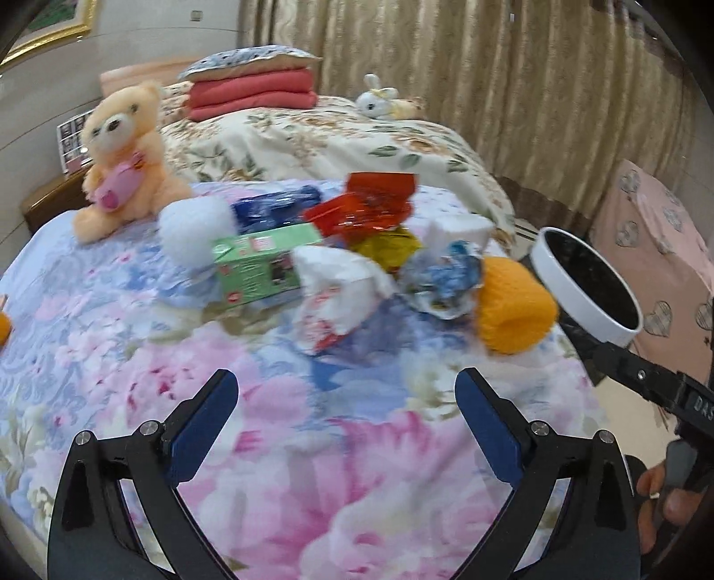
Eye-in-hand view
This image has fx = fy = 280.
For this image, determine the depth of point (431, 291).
around 0.205 m
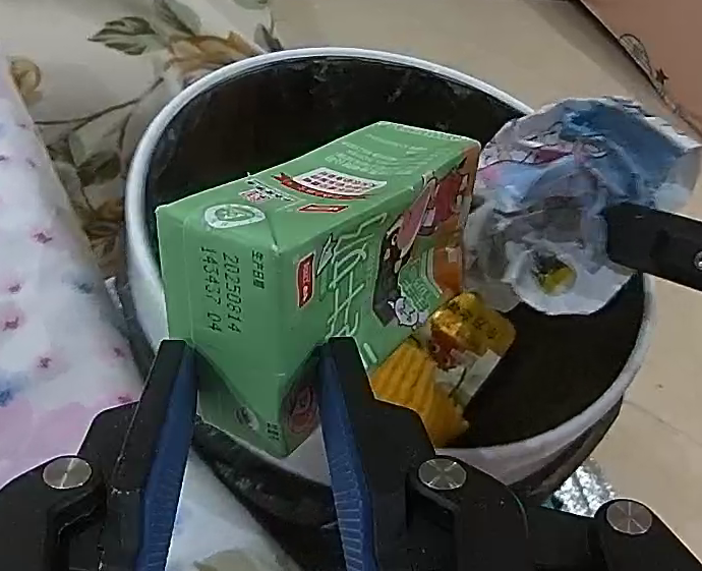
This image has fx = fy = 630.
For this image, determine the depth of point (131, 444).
around 0.087 m
